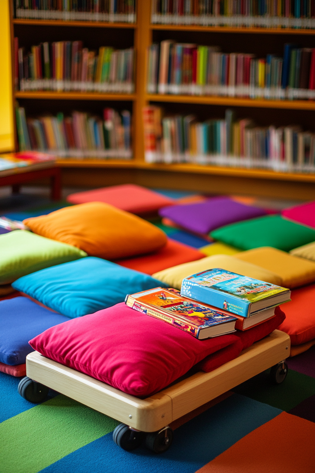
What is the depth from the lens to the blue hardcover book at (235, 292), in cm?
177.1
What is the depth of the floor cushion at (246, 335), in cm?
170.9
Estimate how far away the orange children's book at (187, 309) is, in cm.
167.7
